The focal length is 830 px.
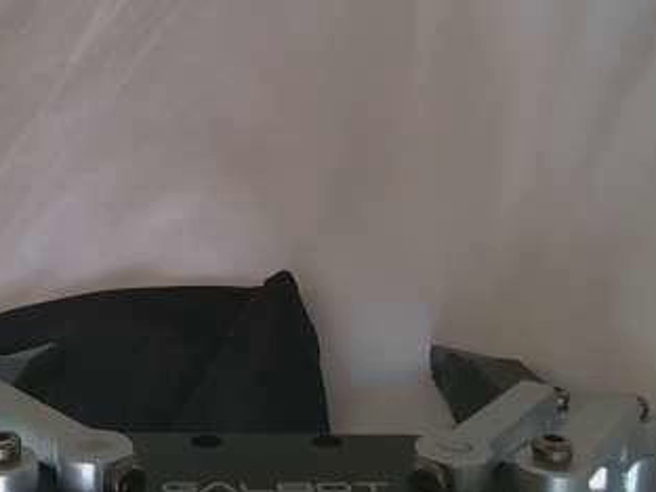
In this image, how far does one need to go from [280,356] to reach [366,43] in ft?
0.410

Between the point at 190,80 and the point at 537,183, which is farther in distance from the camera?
the point at 190,80

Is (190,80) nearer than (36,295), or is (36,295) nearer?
(36,295)

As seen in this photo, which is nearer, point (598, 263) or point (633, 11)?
point (598, 263)

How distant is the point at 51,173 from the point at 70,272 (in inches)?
3.25

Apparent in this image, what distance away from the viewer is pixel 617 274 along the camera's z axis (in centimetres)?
17.4

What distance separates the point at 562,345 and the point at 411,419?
0.121 feet

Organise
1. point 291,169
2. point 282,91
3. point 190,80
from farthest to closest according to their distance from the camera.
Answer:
point 190,80 > point 282,91 > point 291,169

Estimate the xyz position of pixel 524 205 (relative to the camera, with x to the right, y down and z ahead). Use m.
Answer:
(0.045, -0.010, 0.202)

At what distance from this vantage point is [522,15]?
242 mm

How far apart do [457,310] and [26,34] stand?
0.460m

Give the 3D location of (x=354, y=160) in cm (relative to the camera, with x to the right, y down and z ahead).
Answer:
(0.7, -2.6, 25.2)

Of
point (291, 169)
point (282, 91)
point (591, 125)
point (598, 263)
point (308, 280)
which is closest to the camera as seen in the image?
point (598, 263)

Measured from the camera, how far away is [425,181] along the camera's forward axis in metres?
0.229

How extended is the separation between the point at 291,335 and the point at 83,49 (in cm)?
30.0

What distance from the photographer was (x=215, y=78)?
1.057 ft

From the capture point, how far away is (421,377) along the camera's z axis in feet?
0.636

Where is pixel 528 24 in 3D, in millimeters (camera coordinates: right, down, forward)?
(56, -63, 238)

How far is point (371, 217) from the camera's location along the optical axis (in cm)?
23.4

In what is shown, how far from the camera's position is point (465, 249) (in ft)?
0.676

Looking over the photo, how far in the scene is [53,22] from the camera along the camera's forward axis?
1.756 ft

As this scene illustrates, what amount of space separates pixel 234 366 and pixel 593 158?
0.100 meters

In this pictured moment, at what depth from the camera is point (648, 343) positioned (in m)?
0.160
